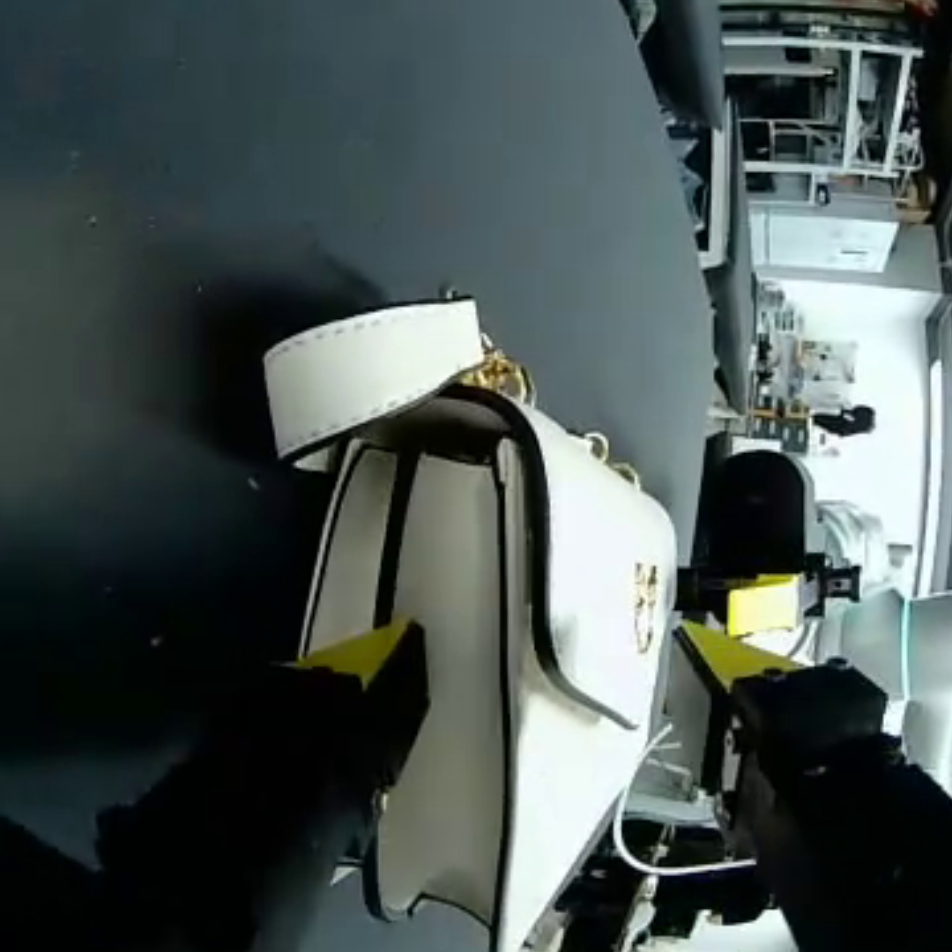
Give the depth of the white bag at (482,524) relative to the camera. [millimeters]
Roughly 112 millimeters
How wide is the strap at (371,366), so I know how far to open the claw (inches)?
Roughly 0.7 inches
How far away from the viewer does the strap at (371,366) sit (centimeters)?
Roughly 9.0 centimeters
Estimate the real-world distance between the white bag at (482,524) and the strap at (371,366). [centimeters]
Roughly 4.1 centimeters
